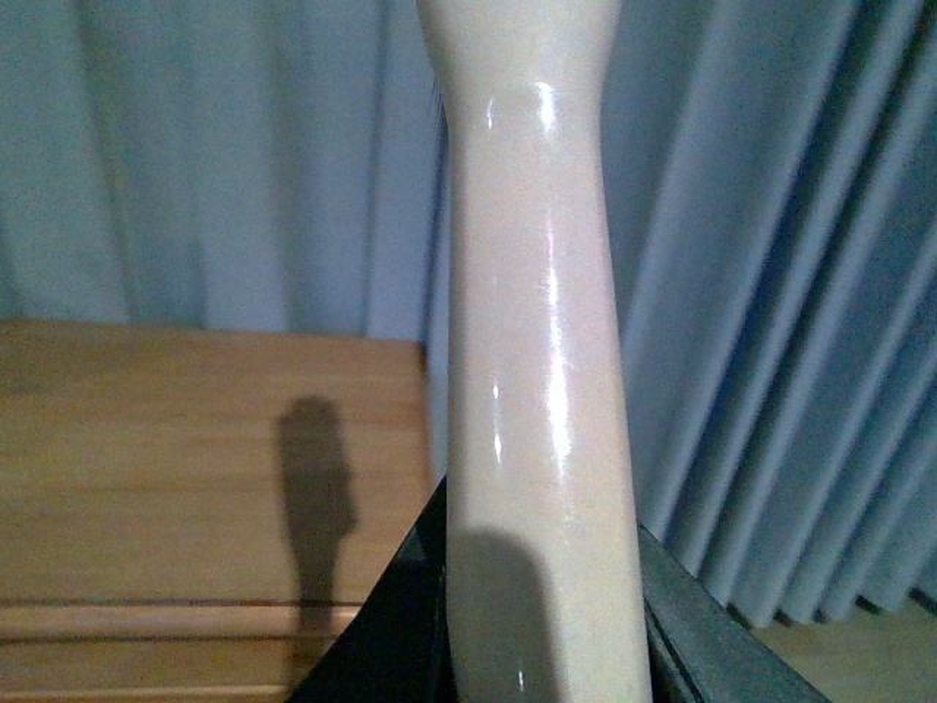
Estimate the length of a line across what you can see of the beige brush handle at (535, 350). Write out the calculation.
True span ≈ 2.3 cm
Endpoints: (449, 355), (617, 347)
Span in pixels = √((617 - 449)² + (355 - 347)²) = 168 px
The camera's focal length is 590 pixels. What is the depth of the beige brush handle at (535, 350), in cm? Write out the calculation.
Depth = focal length × true span / span in pixels = 590 × 2.3 / 168 = 8.1 cm
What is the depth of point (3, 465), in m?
0.456
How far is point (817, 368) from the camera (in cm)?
74.9
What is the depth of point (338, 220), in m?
0.658
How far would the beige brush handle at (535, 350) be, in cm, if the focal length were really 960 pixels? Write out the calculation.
Depth = focal length × true span / span in pixels = 960 × 2.3 / 168 = 13.1 cm
